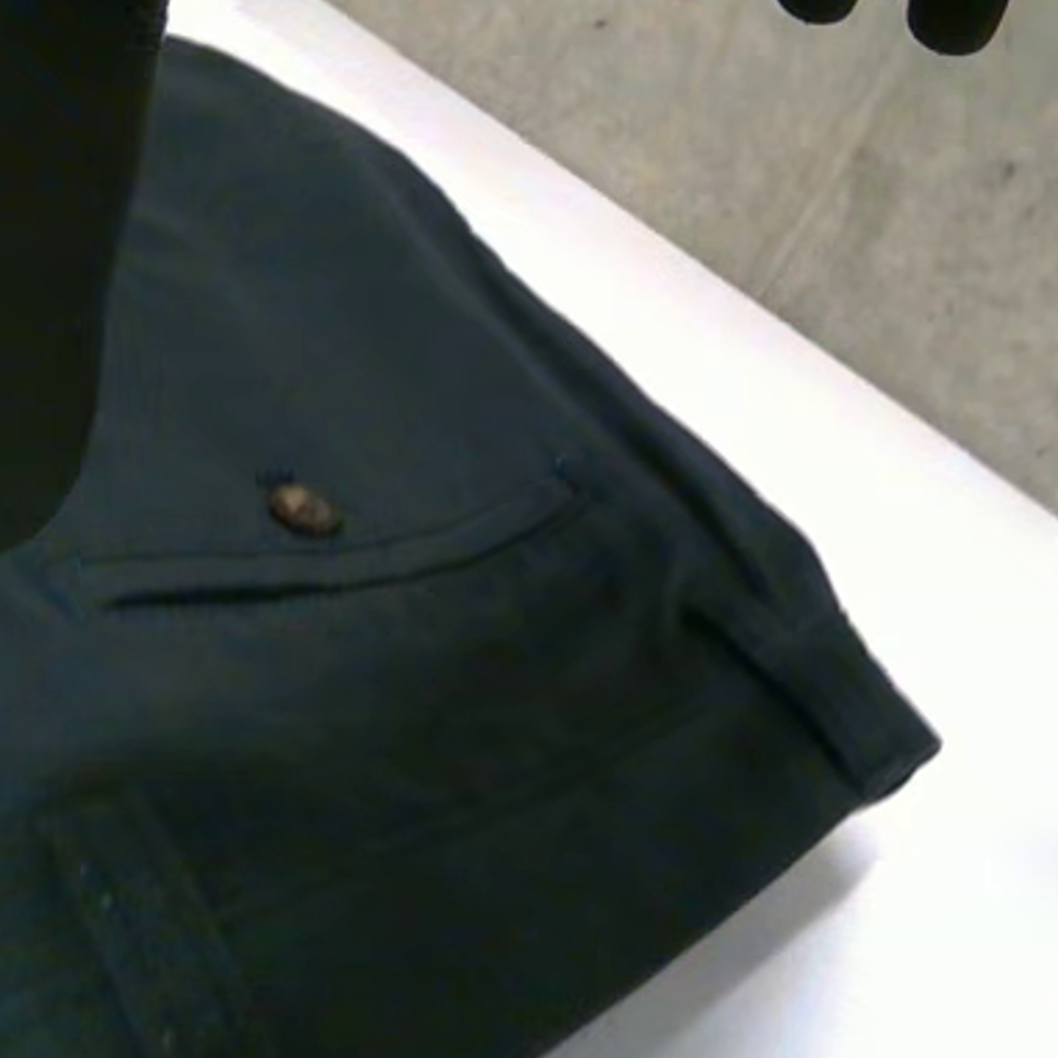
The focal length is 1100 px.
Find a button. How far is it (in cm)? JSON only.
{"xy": [301, 512], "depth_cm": 22.9}
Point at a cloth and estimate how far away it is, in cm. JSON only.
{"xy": [406, 692], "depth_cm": 19.7}
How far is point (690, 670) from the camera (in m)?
0.222
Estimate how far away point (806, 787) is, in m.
0.205
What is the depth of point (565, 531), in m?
0.251
